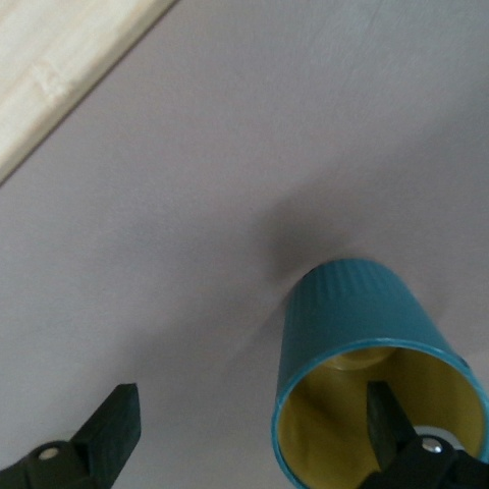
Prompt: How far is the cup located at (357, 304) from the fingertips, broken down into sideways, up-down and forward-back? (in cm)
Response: 4 cm to the right / 4 cm up / 0 cm forward

